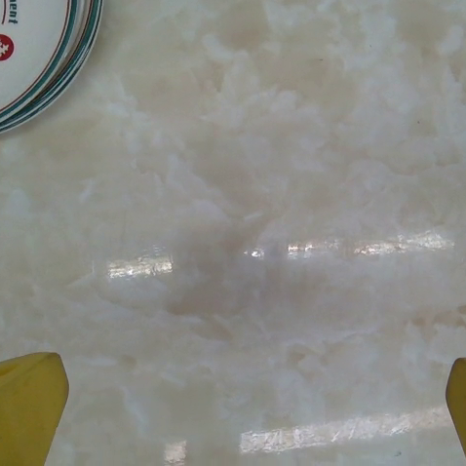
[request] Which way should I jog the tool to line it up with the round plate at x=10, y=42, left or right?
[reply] left
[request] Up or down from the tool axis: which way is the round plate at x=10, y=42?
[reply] up
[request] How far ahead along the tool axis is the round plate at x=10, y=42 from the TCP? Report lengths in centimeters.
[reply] 19.2 cm
